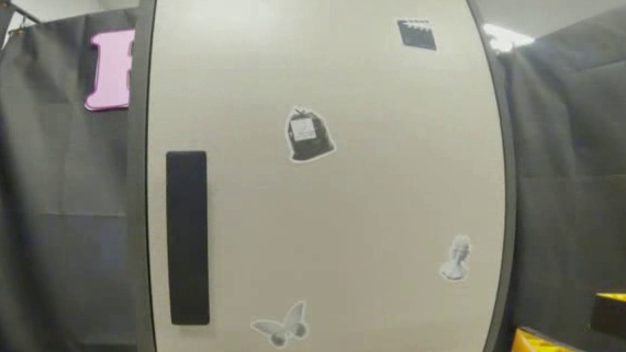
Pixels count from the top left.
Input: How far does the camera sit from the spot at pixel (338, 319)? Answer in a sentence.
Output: Seen from the camera, the spot at pixel (338, 319) lies at a depth of 296 mm.
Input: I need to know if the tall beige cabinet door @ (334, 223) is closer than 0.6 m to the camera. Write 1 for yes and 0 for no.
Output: 1
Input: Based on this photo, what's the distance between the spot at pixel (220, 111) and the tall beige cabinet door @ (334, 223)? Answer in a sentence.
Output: The 3D distance between the spot at pixel (220, 111) and the tall beige cabinet door @ (334, 223) comes to 145 mm.
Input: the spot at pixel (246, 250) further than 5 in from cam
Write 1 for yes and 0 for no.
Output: 1
